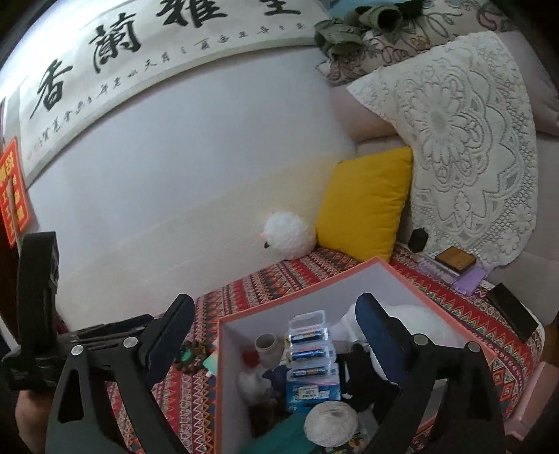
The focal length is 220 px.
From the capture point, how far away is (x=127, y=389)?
1.69 inches

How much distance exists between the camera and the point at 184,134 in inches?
27.56

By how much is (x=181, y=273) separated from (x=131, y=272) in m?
0.230

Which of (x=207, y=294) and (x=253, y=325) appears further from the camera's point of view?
(x=207, y=294)

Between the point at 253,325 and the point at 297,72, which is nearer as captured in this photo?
the point at 253,325

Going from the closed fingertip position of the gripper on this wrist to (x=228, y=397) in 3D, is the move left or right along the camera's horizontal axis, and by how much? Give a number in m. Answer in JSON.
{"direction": "left", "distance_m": 0.074}

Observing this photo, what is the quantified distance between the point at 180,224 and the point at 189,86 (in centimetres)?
56.7

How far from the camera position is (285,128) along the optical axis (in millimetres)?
803

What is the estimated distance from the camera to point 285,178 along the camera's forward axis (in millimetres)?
843

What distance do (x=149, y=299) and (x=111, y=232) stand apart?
0.326 meters

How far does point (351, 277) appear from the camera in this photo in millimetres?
416

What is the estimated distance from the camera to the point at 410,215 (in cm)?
60.3

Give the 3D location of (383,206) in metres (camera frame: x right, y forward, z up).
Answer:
(0.322, 0.580, 0.087)

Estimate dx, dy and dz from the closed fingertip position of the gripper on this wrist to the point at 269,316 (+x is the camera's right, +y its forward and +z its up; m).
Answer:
(-0.012, 0.284, -0.126)

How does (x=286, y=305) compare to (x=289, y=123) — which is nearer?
(x=286, y=305)

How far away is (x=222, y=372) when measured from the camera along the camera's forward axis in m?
0.293

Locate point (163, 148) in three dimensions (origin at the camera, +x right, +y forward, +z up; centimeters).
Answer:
(-42.4, 68.8, 33.2)

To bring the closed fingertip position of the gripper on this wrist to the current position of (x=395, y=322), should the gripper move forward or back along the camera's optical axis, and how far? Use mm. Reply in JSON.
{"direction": "back", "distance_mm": 47}

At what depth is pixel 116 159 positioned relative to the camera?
0.636 m

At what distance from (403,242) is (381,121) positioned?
1.375 ft

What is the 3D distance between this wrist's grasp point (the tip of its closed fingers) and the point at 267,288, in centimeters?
57.7

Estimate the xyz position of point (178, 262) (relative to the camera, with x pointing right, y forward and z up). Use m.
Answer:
(-0.386, 0.791, -0.104)

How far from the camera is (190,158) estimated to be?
72.8 centimetres

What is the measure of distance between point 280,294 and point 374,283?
0.298 metres

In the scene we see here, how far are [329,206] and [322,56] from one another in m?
0.773
